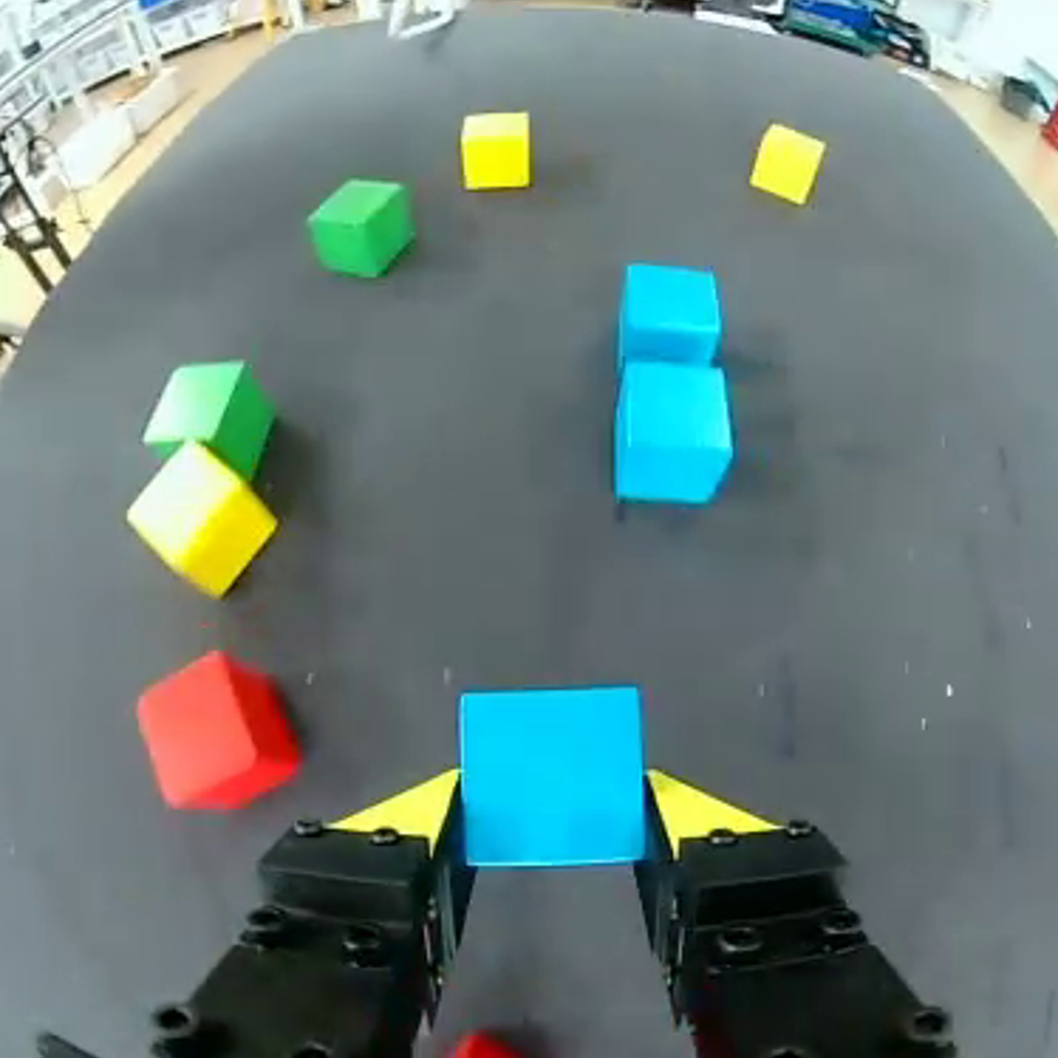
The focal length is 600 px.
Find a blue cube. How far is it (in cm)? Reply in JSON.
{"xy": [553, 759], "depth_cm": 9.9}
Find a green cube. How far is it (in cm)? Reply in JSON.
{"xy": [360, 230], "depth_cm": 19.7}
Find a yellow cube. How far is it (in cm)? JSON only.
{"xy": [202, 519], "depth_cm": 14.2}
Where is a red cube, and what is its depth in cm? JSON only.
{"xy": [213, 722], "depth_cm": 12.2}
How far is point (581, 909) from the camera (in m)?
0.14
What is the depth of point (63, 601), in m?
0.16
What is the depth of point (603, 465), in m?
0.19
